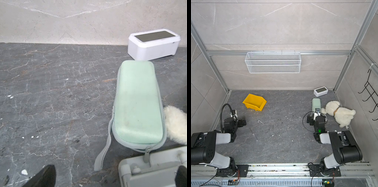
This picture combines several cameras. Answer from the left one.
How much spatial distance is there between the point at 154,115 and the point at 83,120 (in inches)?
4.60

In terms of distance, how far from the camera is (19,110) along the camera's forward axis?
0.809 feet

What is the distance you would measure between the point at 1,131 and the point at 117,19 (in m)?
0.38

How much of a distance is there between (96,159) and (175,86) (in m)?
0.22

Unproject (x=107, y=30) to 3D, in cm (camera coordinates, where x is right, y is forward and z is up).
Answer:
(4.7, 40.8, 18.9)

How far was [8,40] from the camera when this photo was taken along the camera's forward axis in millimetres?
471

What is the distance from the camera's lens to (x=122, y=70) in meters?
0.24

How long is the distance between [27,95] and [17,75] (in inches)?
2.92

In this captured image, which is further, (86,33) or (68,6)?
(86,33)

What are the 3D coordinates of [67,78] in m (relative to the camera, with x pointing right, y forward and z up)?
(-0.054, 0.294, 0.029)

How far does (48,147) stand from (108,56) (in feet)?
0.83

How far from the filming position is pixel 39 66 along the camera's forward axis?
33.6 centimetres

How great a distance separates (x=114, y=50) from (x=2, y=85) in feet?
0.91

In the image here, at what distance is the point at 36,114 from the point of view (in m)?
0.24

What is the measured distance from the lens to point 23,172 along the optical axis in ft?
0.58

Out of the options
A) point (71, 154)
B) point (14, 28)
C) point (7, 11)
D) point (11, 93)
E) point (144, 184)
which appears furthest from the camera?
point (14, 28)

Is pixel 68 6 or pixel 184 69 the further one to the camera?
pixel 68 6

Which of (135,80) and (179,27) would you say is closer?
(135,80)

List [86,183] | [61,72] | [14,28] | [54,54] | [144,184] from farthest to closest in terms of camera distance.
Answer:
[14,28]
[54,54]
[61,72]
[86,183]
[144,184]

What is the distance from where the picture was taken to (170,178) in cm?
12.0

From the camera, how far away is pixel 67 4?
1.255ft

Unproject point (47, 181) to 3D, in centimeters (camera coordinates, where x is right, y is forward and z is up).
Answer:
(-2.9, 8.6, -5.4)

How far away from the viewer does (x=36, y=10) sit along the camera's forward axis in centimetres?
40.4
